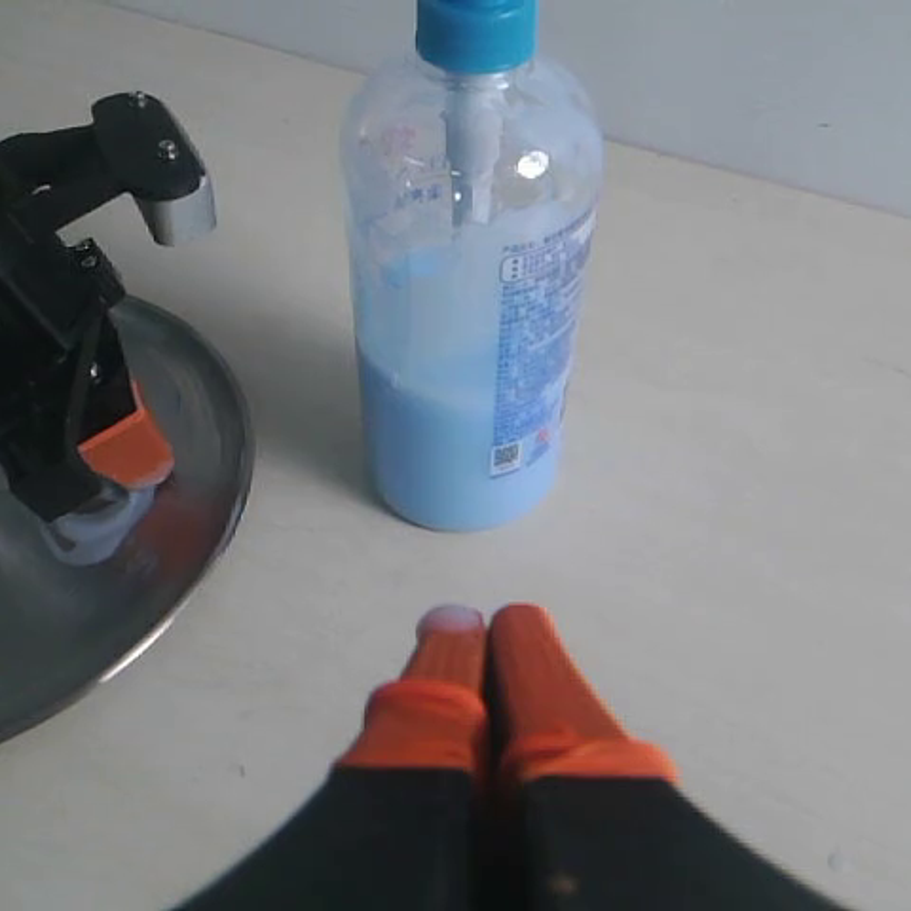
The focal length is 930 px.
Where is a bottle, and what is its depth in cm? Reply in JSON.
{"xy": [471, 150], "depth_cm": 26.8}
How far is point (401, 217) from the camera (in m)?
0.28
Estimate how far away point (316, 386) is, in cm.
43.3
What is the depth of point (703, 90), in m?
0.54
